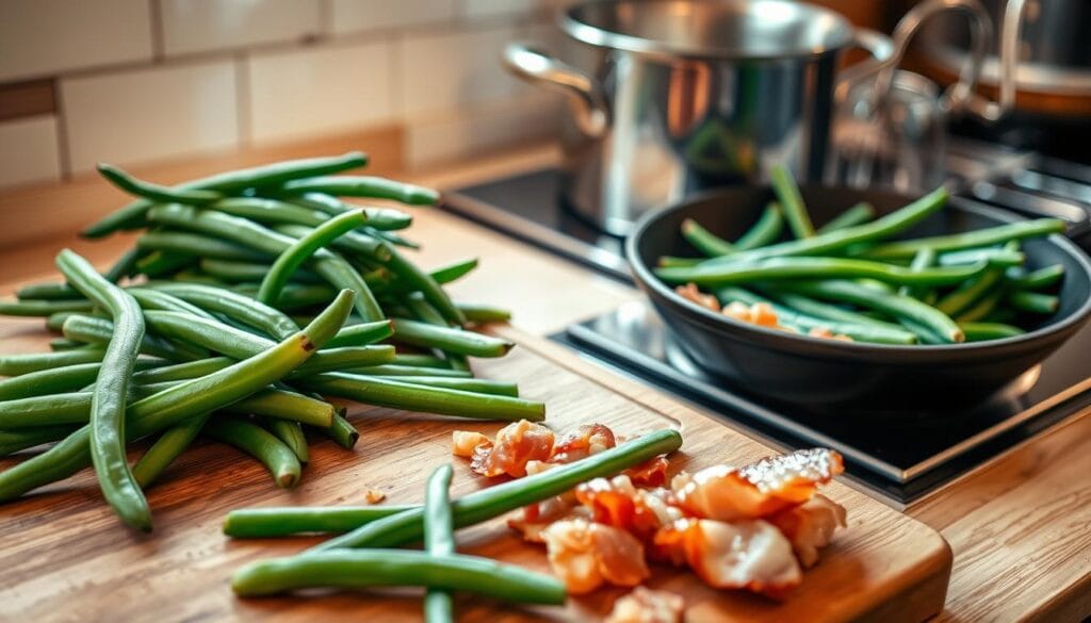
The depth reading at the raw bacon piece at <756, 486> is five hundred fifty-seven millimetres.
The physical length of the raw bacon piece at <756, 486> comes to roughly forty-eight millimetres.
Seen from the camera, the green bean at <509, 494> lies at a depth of five hundred sixty-four millimetres.
